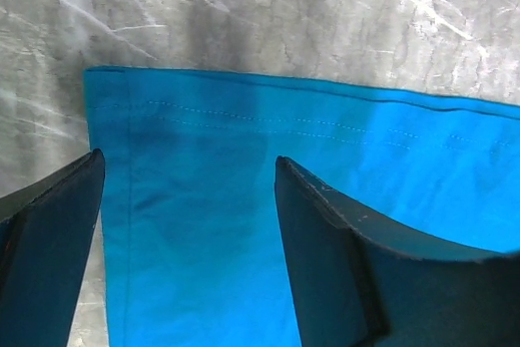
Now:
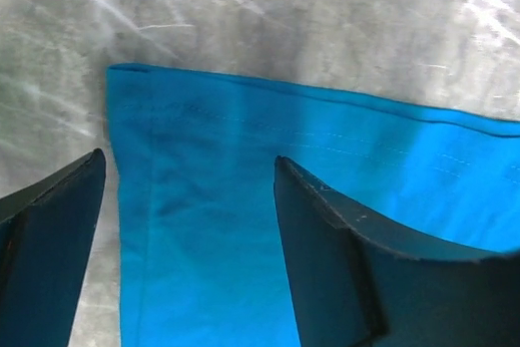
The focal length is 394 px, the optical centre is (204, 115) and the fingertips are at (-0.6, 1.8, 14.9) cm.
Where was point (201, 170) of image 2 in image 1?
[178, 162]
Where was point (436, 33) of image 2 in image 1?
[383, 22]
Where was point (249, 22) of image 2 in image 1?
[217, 20]
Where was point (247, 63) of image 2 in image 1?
[217, 58]
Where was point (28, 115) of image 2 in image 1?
[5, 121]
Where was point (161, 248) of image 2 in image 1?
[144, 240]
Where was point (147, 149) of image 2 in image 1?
[126, 147]
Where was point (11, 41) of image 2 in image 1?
out of view
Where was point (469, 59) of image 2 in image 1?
[411, 44]
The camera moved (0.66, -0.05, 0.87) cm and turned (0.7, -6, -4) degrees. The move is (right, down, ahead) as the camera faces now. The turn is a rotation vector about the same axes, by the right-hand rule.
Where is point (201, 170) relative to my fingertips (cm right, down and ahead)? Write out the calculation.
In image 1: (178, 162)
Lens distortion: small
Corrected for the turn = (178, 162) rotated by (-0.7, 6, 4) degrees = (216, 166)
Shift in x = 216 - 201 = 15 px
Pixels from centre = 216 - 204 = 12 px
Depth = (focal length * move right - pixels from centre * move ahead) / shift = (394 * 0.66 - 12 * 0.87) / 15 = (260.04 - 10.44) / 15 = 249.6 / 15 = 16.6 cm
Right of the camera = (x - centre x) * depth / focal length = (201 - 204) * 16.6 / 394 = -0.1 cm
Down from the camera = (y - centre y) * depth / focal length = (170 - 115) * 16.6 / 394 = 2.3 cm
Offset = (right, down, depth) - fingertips = (-0.1, 2.3, 16.6) - (-0.6, 1.8, 14.9) = (0.5, 0.5, 1.7) cm
If I closed now, would that point be between the fingertips? maybe
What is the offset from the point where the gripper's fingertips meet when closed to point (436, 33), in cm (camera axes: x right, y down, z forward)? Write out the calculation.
In image 1: (383, 22)
Lens distortion: small
Corrected for the turn = (383, 22) rotated by (-0.7, 6, 4) degrees = (441, 37)
Shift in x = 441 - 436 = 5 px, too small to triangulate
Depth by eye ~ 13.1 cm
Right of the camera = (x - centre x) * depth / focal length = (436 - 204) * 13.1 / 394 = 7.7 cm
Down from the camera = (y - centre y) * depth / focal length = (33 - 115) * 13.1 / 394 = -2.7 cm
Offset = (right, down, depth) - fingertips = (7.7, -2.7, 13.1) - (-0.6, 1.8, 14.9) = (8.3, -4.5, -1.8) cm
If I closed now, would that point be between the fingertips? no
